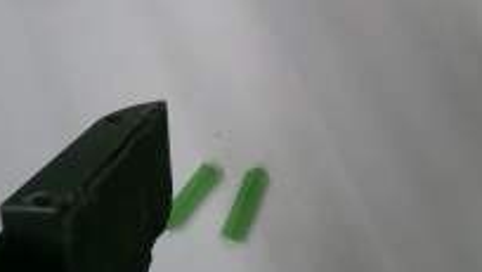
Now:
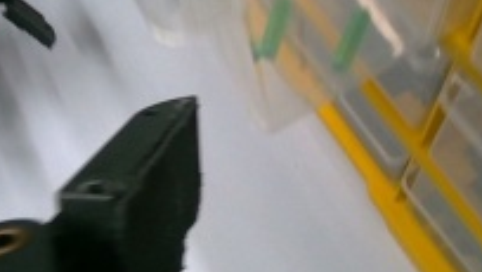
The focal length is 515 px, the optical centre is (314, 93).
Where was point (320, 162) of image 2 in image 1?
out of view
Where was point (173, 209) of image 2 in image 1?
on the gripper
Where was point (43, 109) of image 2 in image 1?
out of view
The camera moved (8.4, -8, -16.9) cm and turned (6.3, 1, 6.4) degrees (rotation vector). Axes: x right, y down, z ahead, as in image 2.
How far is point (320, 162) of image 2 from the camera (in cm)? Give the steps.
Match in image 1: out of view, so can't triangulate
Estimated depth ≈ 38.7 cm
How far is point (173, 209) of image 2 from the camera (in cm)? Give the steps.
Match in image 1: it moves with the camera, so can't triangulate
Estimated depth ≈ 8.3 cm
